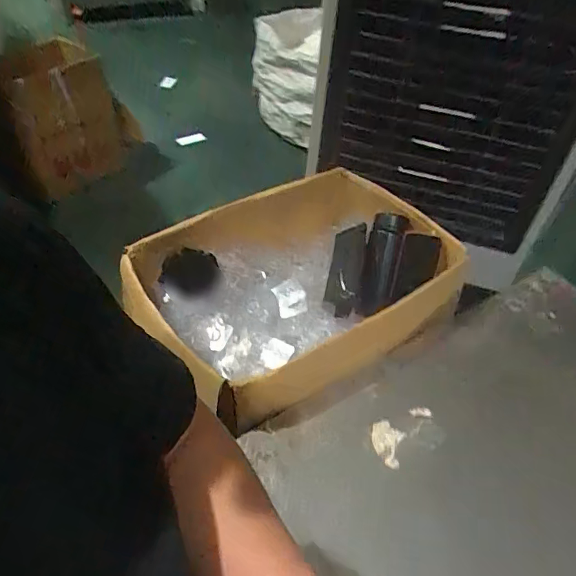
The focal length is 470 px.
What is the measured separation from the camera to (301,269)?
1.006 metres

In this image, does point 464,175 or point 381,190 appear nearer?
point 381,190

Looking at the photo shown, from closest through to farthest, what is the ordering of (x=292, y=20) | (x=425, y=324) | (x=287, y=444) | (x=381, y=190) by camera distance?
(x=287, y=444)
(x=425, y=324)
(x=381, y=190)
(x=292, y=20)

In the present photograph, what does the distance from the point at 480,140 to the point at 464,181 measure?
5.02 inches

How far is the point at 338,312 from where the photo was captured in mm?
920

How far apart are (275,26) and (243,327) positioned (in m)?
1.775

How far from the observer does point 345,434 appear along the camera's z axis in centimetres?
72.1

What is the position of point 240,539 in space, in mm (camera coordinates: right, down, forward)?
(-37, 197, 373)

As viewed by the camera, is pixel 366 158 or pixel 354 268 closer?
pixel 354 268

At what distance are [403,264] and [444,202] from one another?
39.2 cm

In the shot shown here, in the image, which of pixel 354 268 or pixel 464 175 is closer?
pixel 354 268

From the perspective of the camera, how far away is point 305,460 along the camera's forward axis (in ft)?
2.271

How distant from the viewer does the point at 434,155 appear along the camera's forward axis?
112.2cm

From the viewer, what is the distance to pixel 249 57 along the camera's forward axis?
210.2 centimetres

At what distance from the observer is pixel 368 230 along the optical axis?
39.33 inches

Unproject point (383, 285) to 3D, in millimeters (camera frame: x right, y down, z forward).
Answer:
(210, -5, 1041)

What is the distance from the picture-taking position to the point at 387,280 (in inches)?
40.70

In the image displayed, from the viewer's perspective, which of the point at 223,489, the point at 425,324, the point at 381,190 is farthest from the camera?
the point at 381,190

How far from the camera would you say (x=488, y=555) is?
61.4cm

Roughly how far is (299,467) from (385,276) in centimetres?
49.0

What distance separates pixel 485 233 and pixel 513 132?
0.334m

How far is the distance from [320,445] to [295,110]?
1.813 meters

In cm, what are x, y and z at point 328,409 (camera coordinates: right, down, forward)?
(6.3, 18.9, 74.3)
